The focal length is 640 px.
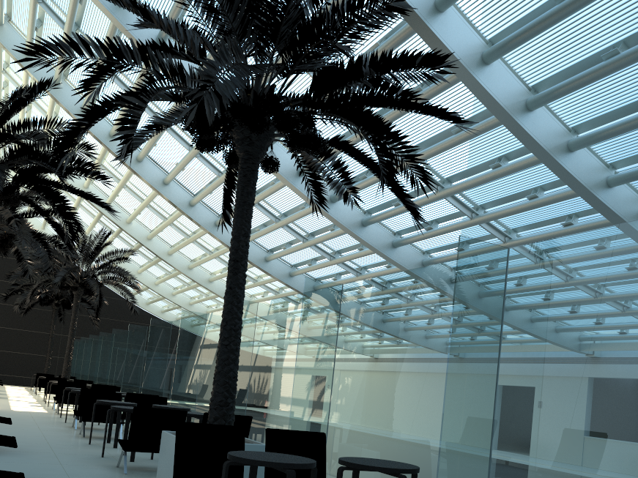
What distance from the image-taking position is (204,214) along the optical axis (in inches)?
785

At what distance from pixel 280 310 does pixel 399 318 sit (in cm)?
322

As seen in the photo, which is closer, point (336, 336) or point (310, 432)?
point (310, 432)

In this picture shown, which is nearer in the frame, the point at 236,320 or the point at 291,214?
the point at 236,320

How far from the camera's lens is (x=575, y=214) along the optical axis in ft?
39.3

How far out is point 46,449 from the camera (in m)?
9.39

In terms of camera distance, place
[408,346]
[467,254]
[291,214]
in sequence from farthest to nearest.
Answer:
[291,214] > [408,346] > [467,254]

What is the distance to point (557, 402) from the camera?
14.5 ft

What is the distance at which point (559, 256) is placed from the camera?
188 inches

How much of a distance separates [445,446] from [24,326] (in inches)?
1334

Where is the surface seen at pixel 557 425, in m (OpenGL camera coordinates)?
(1.71, -1.32, -4.38)

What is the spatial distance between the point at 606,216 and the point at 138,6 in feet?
24.5

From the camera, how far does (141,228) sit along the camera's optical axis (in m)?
25.1

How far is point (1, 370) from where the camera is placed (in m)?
33.1

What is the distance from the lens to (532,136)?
31.5ft

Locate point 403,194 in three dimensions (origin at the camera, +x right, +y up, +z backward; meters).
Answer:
(1.17, 0.60, -9.02)

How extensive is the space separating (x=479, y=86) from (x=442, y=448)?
6.05m

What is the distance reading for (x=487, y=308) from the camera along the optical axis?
5.10 meters

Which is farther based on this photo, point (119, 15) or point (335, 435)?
point (119, 15)

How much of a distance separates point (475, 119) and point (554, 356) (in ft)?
23.1

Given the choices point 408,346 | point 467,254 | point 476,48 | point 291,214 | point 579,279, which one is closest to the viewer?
point 579,279

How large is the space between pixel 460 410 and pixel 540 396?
0.62m

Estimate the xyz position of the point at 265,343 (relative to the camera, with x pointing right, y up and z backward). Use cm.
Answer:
(-82, -159, -966)
